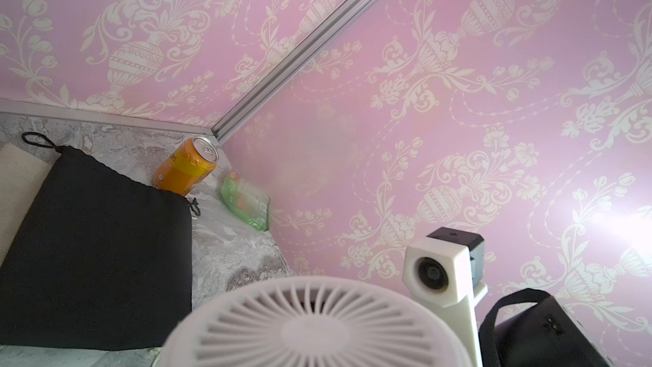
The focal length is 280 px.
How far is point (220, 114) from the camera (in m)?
0.774
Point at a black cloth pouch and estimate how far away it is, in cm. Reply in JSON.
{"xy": [93, 282], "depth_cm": 33.8}
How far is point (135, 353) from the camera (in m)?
0.352
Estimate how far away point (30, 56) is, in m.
0.369
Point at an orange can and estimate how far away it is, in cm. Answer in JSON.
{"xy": [190, 163], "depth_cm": 47.4}
